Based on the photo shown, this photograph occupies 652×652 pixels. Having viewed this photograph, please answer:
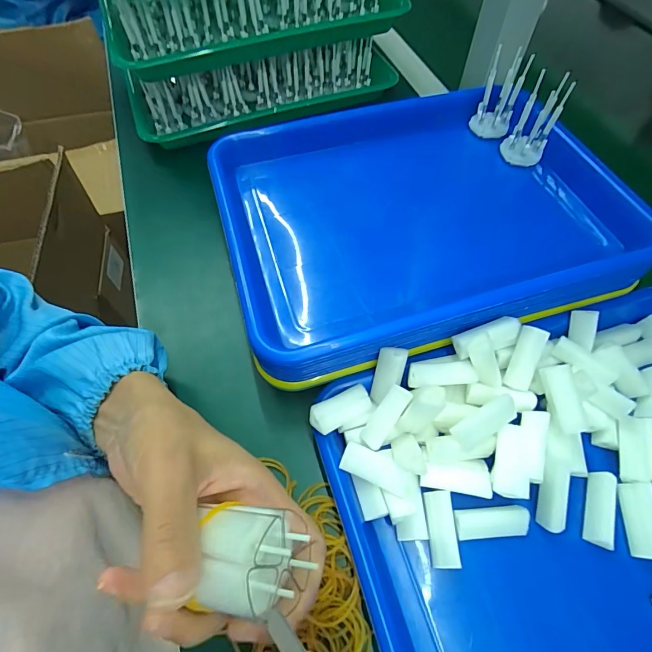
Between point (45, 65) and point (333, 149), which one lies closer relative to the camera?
point (333, 149)

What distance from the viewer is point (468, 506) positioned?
0.882 ft

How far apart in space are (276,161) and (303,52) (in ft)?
0.591

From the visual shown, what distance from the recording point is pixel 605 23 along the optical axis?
1.399 m

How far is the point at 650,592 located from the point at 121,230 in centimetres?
81.8

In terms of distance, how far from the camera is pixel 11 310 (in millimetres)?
300

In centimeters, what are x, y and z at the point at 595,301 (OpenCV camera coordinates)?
(22.4, -2.1, 32.7)

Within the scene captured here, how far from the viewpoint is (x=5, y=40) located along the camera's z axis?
2.599 ft

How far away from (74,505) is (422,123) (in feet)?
1.425

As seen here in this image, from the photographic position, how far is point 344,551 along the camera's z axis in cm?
25.3

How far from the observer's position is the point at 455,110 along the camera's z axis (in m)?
0.407

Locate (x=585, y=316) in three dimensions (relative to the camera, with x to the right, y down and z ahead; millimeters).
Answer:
(209, -8, 318)

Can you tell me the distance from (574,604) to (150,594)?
26.1 cm

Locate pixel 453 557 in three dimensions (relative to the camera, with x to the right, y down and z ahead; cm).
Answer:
(8.1, 14.8, 25.2)

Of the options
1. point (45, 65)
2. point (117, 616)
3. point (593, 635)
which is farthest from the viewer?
point (45, 65)

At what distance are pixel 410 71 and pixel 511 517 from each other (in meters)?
0.639

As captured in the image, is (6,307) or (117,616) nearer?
(117,616)

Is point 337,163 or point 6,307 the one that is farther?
point 337,163

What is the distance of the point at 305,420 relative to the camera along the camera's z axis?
31.6 cm

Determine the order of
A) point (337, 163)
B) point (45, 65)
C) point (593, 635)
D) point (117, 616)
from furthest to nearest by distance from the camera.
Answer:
point (45, 65), point (337, 163), point (593, 635), point (117, 616)

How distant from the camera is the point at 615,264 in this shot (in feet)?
0.957

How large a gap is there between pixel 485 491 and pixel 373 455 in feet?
0.261

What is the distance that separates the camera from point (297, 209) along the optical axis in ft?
1.548
